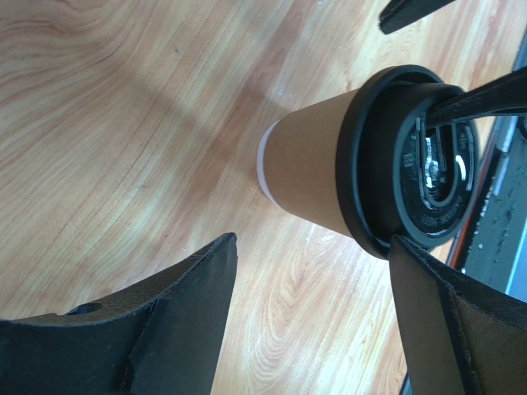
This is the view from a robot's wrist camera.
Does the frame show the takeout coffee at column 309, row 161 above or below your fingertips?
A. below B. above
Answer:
B.
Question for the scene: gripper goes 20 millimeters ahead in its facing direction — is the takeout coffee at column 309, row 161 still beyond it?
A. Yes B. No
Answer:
A.
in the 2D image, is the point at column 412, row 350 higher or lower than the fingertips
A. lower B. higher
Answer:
A.
